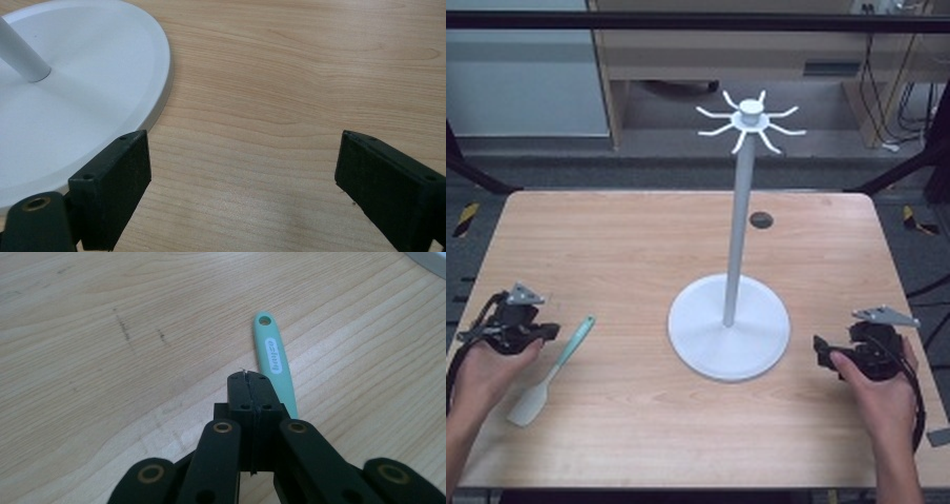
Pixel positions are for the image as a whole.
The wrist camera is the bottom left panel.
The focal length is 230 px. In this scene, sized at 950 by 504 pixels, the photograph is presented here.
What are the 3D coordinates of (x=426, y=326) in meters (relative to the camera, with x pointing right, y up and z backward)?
(0.140, 0.035, -0.156)

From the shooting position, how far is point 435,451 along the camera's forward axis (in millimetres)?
128

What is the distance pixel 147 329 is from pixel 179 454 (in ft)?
0.282

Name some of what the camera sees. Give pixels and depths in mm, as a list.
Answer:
- spatula (276, 365): 135 mm

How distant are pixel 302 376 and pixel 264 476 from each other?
65 mm

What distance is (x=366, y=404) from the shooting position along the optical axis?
0.138 meters

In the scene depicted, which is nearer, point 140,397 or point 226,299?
point 140,397

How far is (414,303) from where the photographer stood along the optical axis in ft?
0.535

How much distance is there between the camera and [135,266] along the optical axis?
0.176 metres

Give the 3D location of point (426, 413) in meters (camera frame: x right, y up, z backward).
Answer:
(0.122, -0.021, -0.136)

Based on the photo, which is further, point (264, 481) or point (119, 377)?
point (119, 377)

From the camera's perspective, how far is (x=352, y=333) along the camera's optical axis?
155mm

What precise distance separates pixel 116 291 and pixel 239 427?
0.151 metres

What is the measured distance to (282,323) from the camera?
15.8 cm

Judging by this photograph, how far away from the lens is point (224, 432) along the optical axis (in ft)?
0.229

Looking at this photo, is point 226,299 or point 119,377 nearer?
point 119,377

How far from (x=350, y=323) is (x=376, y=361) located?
0.103 ft

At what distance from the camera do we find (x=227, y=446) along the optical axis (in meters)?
0.064
